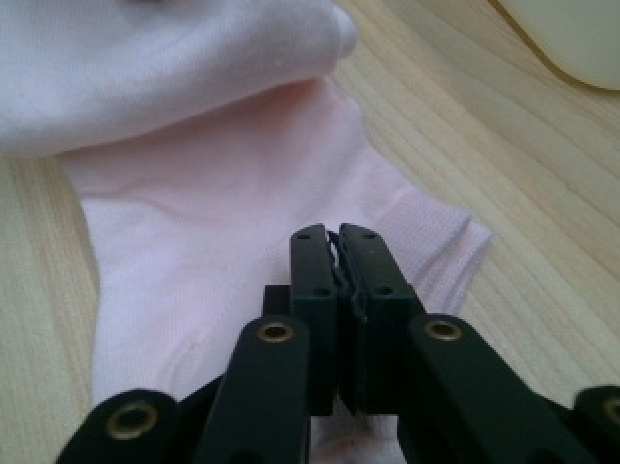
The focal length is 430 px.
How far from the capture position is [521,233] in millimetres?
129

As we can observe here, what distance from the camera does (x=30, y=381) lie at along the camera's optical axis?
100mm

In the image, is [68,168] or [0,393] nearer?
[0,393]

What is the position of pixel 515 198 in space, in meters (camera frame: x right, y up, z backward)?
(0.063, 0.010, -0.134)

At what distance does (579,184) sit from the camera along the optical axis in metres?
0.138

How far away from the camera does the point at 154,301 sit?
4.28 inches

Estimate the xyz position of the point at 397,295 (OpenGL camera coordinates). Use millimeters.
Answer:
(13, -10, -66)

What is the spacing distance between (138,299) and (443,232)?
0.258 feet

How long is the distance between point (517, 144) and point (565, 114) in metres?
0.024

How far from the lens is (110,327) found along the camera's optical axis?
105mm

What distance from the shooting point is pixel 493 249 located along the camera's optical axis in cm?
12.6

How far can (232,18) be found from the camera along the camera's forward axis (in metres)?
0.099

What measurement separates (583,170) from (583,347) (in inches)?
2.32

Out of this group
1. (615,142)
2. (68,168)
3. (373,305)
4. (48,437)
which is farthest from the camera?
(615,142)

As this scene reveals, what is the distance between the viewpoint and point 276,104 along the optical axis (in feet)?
0.433

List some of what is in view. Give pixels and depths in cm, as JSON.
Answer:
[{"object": "sock", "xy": [222, 232], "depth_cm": 12.0}]

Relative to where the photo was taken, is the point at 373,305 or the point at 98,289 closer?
the point at 373,305
